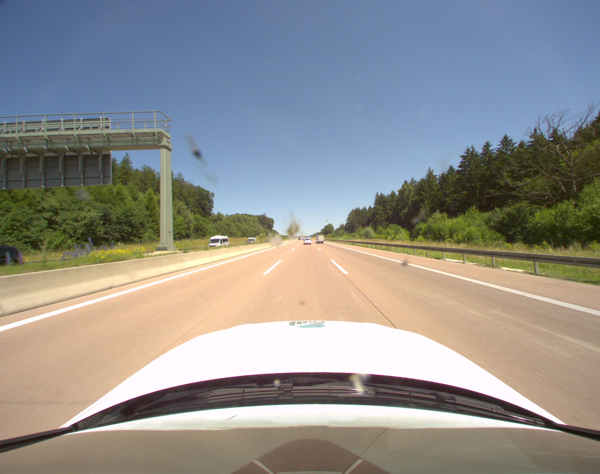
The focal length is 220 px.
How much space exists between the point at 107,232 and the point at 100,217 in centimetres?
273

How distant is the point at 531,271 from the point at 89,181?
2297 centimetres

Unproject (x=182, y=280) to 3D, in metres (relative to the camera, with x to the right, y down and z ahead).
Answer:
(-4.57, 1.68, 8.42)

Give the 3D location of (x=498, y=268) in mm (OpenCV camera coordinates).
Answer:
(8847, 1485, 10211)

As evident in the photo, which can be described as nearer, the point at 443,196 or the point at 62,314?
the point at 62,314

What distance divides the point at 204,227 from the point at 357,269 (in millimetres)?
75072

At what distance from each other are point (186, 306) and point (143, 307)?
38.0 inches

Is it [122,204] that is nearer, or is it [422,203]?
[122,204]

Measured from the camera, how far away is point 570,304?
478 centimetres

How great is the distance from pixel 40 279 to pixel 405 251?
22.0 metres

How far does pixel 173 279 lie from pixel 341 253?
14.6 meters

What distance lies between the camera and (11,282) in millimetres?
5026

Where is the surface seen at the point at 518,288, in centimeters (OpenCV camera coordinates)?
(600, 145, 630)

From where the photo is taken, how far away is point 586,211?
2234 cm

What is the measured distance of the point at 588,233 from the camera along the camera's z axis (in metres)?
21.6

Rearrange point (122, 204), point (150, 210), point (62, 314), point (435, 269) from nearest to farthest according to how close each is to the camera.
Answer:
point (62, 314) < point (435, 269) < point (122, 204) < point (150, 210)

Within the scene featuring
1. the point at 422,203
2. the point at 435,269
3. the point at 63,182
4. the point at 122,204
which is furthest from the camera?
the point at 422,203

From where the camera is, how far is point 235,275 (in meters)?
9.41

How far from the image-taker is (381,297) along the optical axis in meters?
5.47

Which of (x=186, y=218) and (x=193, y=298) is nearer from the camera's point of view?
(x=193, y=298)

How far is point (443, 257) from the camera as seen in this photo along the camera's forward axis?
14971mm

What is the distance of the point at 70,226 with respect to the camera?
110ft

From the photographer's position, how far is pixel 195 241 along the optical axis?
62.3 metres
